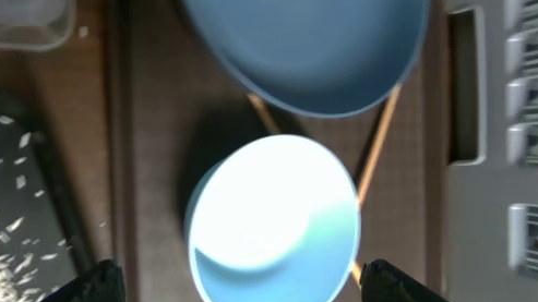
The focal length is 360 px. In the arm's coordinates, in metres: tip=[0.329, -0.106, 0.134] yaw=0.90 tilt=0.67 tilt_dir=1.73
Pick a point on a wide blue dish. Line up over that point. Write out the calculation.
Wide blue dish: at (305, 22)
Going straight down, the gripper lands at: (133, 211)
Error right in the picture ≈ 0.126 m
Error up in the picture ≈ 0.138 m
Picture right, in the arm's axes = (cos(yaw), sin(yaw)) = (cos(0.90), sin(0.90)) = (0.622, 0.783)
Picture up, in the arm's axes = (-sin(yaw), cos(yaw)) = (-0.783, 0.622)
Move = error right × picture right + error up × picture up = 0.126 × (0.622, 0.783) + 0.138 × (-0.783, 0.622) = (-0.030, 0.184) m
New position = tip + move = (0.329, -0.106) + (-0.030, 0.184) = (0.299, 0.078) m
Length of the move = √((-0.030)² + 0.184²) = 0.186 m
Lined up already (within 0.02 m)? 0.186 ≥ 0.02, so no
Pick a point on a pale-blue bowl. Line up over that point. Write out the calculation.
Pale-blue bowl: at (271, 228)
Going straight down, the gripper lands at: (133, 211)
Error right in the picture ≈ 0.096 m
Error up in the picture ≈ -0.017 m
Picture right, in the arm's axes = (cos(yaw), sin(yaw)) = (cos(0.90), sin(0.90)) = (0.622, 0.783)
Picture up, in the arm's axes = (-sin(yaw), cos(yaw)) = (-0.783, 0.622)
Move = error right × picture right + error up × picture up = 0.096 × (0.622, 0.783) + (-0.017) × (-0.783, 0.622) = (0.073, 0.065) m
New position = tip + move = (0.329, -0.106) + (0.073, 0.065) = (0.402, -0.041) m
Length of the move = √(0.073² + 0.065²) = 0.098 m
Lined up already (within 0.02 m)? 0.098 ≥ 0.02, so no
